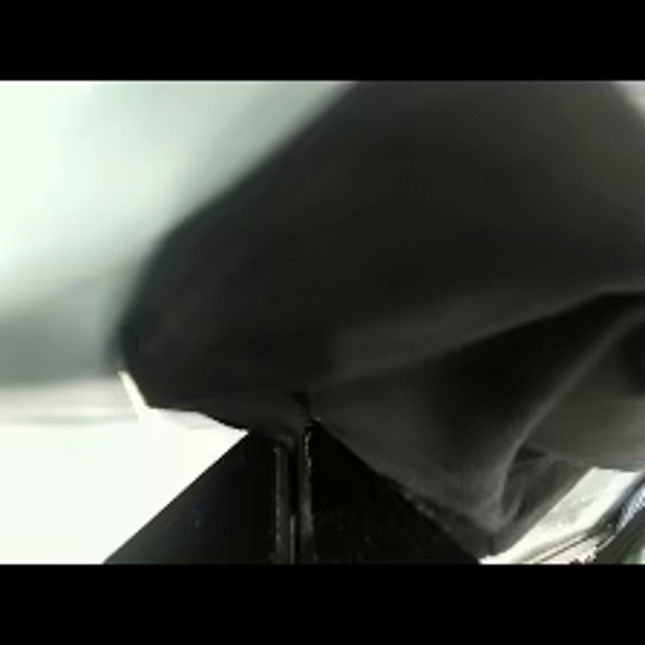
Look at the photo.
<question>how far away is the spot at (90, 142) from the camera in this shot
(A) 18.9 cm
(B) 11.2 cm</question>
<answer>(B)</answer>
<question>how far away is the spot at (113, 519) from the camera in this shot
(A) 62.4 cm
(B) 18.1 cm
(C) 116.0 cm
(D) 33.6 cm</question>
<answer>(B)</answer>
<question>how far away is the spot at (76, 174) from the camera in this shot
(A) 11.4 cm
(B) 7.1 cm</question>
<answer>(A)</answer>
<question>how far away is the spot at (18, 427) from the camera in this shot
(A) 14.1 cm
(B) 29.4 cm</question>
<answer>(A)</answer>
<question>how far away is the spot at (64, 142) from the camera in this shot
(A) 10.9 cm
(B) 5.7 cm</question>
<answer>(A)</answer>
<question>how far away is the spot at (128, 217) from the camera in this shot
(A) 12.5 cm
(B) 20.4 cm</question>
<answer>(A)</answer>
